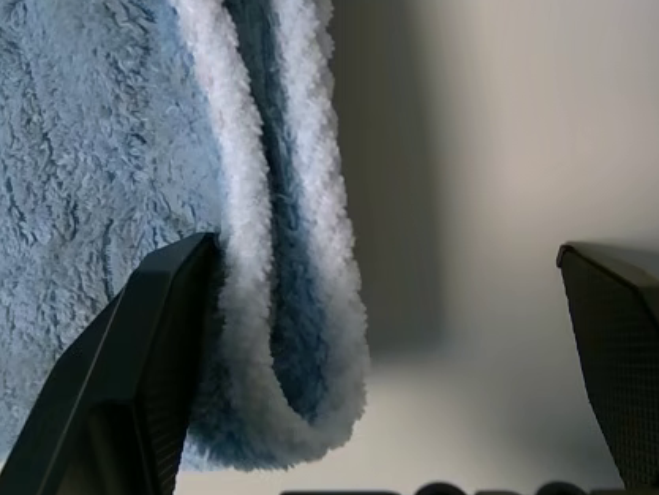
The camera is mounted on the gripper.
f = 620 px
- In this picture, how far from the camera is the surface at [179, 209] in cm? Number only.
= 14.3
- Out of the surface at [343, 313] and the surface at [75, 435], which is closer in?
= surface at [75, 435]
- Which object, the surface at [301, 222] or the surface at [144, 340], has more distance to the camera?
= surface at [301, 222]
- What's the camera depth reading for the surface at [406, 320] in cm? Number only.
= 15.3
- Give me the depth of the surface at [642, 381]. Answer in cm. Number only.
= 9.5
- The surface at [179, 209] from the surface at [406, 320], distance in cm? Number only.
= 6.0
